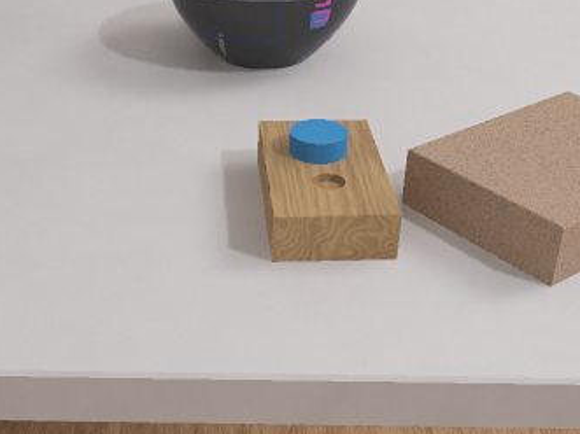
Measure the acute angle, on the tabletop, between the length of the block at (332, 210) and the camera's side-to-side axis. 85 degrees
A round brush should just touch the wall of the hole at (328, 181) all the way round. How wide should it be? 18 millimeters
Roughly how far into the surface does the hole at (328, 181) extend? 5 millimeters
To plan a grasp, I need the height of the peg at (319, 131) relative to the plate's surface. 12 millimeters
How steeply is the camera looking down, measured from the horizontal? 30 degrees
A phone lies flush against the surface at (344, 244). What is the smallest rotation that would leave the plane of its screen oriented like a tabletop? 90 degrees
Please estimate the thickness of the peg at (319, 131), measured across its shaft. 33 millimeters
